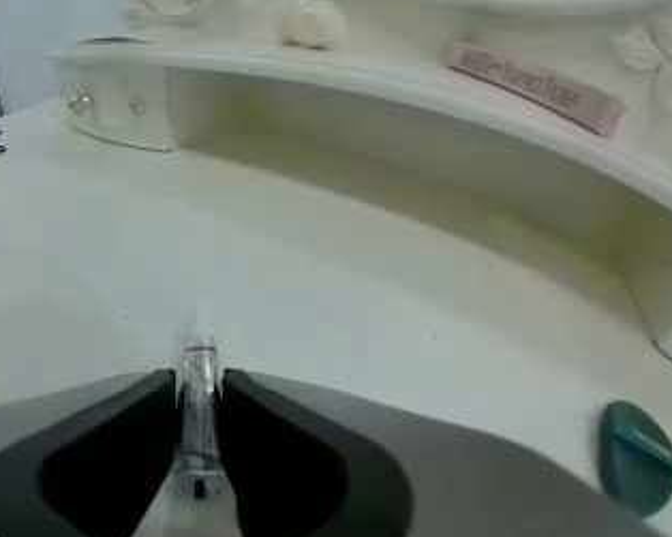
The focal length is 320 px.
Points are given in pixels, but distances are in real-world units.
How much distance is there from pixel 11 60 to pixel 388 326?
91.6cm

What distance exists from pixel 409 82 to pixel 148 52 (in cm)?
17.1

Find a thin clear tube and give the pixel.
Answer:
(200, 364)

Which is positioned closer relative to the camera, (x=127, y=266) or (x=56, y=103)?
(x=127, y=266)

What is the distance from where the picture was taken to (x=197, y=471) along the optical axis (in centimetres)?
10.0

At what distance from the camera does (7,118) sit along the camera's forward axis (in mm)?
235

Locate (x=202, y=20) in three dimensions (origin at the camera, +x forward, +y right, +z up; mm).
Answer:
(244, -115, 248)

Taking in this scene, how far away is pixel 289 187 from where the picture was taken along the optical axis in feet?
0.760

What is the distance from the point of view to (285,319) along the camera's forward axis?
14.6 cm

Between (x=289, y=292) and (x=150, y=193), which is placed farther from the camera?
(x=150, y=193)

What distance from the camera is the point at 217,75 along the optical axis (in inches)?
9.20

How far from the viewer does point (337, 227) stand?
0.206 meters

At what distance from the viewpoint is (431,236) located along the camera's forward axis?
0.728ft

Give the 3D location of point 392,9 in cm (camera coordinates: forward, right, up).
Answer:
(21.3, 5.9, 19.2)

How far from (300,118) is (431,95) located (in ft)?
0.540

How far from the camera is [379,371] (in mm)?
140

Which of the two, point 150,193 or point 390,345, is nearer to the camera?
point 390,345

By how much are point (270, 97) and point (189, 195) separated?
0.146 metres
